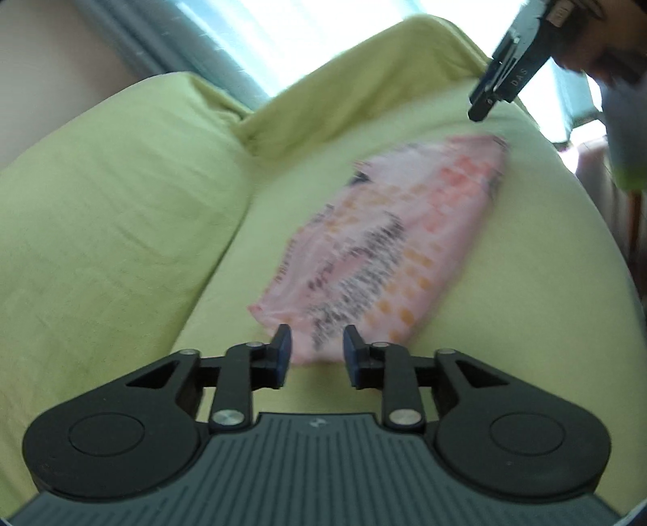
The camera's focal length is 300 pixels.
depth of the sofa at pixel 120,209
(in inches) 15.3
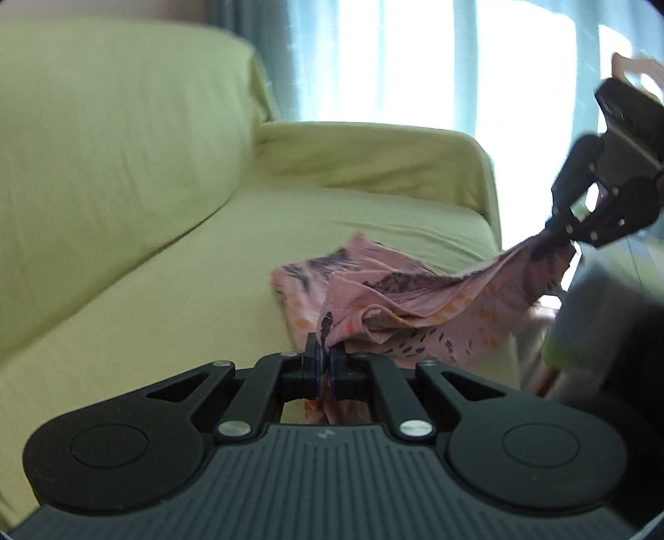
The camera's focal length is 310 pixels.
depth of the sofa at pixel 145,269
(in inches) 16.9
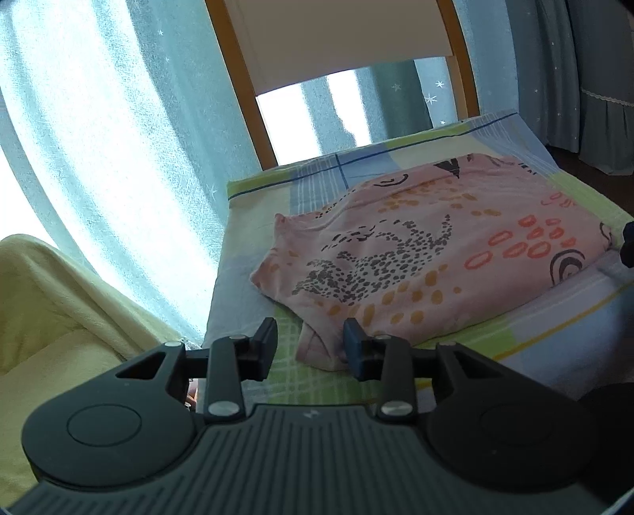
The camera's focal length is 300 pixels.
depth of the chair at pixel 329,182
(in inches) 14.6
